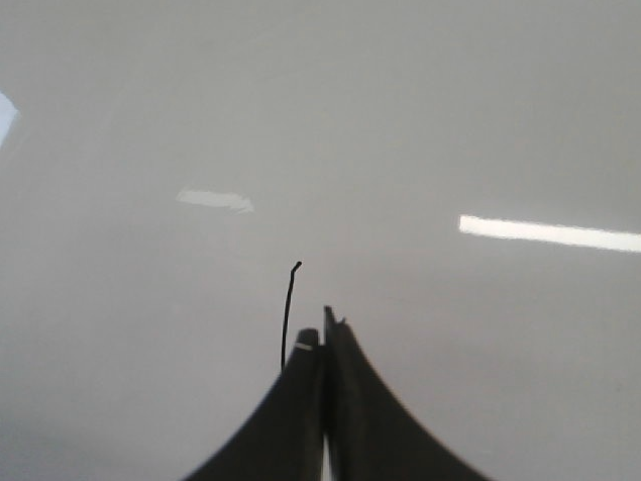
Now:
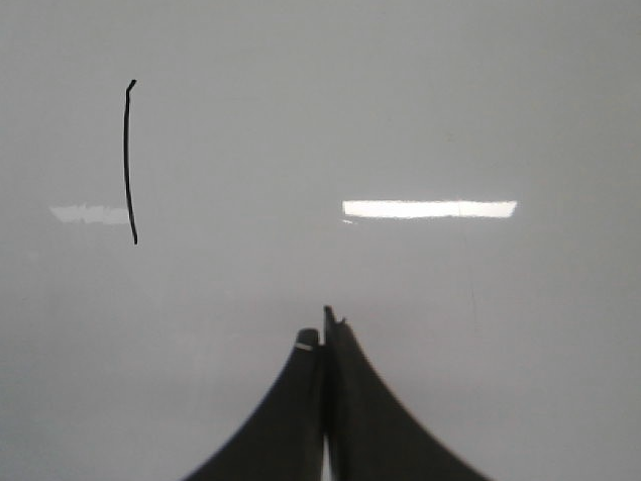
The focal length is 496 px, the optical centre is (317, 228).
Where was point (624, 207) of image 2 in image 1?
out of view
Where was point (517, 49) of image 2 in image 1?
out of view
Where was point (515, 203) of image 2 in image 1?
out of view
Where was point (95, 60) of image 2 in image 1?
[267, 237]
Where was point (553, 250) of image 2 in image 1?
out of view
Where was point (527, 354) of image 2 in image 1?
out of view
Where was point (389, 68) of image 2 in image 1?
[558, 300]
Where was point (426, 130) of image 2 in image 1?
[593, 374]
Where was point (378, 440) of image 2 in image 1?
on the gripper
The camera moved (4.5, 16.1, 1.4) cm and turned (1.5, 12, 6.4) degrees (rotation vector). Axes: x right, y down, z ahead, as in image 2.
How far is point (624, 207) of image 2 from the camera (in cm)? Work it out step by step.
Match in image 1: out of view, so can't triangulate
Depth ≈ 34.0 cm
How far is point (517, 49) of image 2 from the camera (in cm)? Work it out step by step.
Match in image 1: out of view, so can't triangulate
Depth ≈ 35.2 cm
